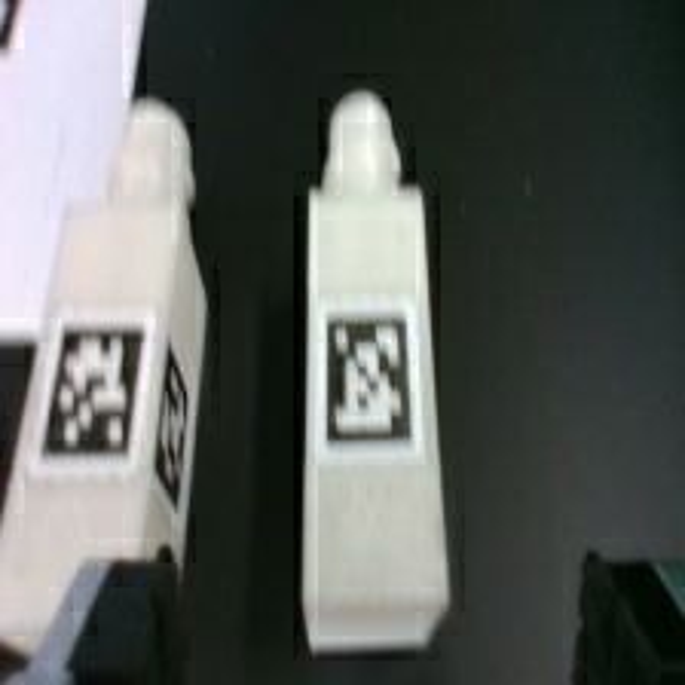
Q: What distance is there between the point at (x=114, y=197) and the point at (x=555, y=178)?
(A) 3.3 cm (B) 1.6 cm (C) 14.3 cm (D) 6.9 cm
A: C
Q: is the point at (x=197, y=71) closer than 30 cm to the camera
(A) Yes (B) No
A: A
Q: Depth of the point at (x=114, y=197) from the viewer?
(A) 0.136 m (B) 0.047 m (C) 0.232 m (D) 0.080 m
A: A
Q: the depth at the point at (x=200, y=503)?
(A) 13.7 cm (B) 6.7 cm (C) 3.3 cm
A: A
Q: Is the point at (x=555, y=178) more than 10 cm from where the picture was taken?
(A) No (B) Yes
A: B
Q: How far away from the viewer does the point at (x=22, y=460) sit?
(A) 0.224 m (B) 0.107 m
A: B
